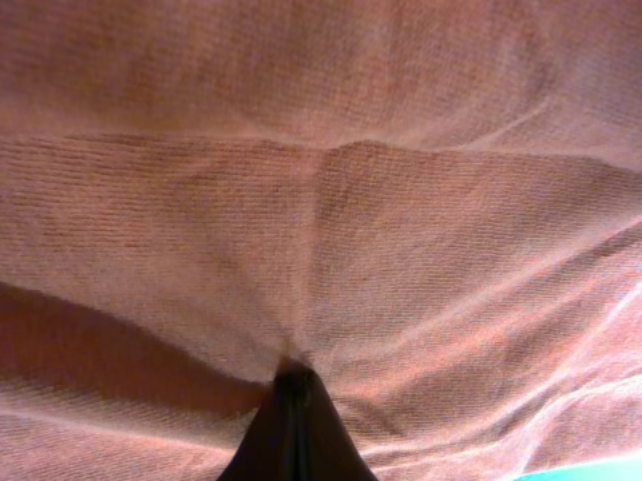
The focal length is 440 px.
Question: which one closer to camera, the point at (x=464, y=221) or the point at (x=194, y=122)?
1. the point at (x=194, y=122)
2. the point at (x=464, y=221)
Answer: 1

Question: I want to know how far the T-shirt located at (x=313, y=201) is from the camera.
1. 1.7 cm
2. 2.8 cm
3. 7.4 cm
4. 4.6 cm
Answer: 3

Question: Which is the more faraway one, the point at (x=337, y=397) or the point at (x=427, y=35)?
1. the point at (x=337, y=397)
2. the point at (x=427, y=35)
Answer: 1

Question: Estimate how far from the lens the point at (x=0, y=22) is.
1. 15.2 cm
2. 4.7 cm
3. 8.4 cm
4. 27.4 cm
Answer: 2

Question: Estimate the camera's range to the point at (x=484, y=104).
1. 22.9 cm
2. 3.9 cm
3. 7.0 cm
4. 12.7 cm
Answer: 3

Question: What's the as-the-crow-flies distance from the T-shirt located at (x=313, y=201) to the point at (x=464, y=221)?
1. 3.1 cm
2. 5.9 cm
Answer: 1

Question: How far from the camera would you say the point at (x=510, y=60) is?
1. 1.8 cm
2. 0.9 cm
3. 3.4 cm
4. 6.7 cm
Answer: 4

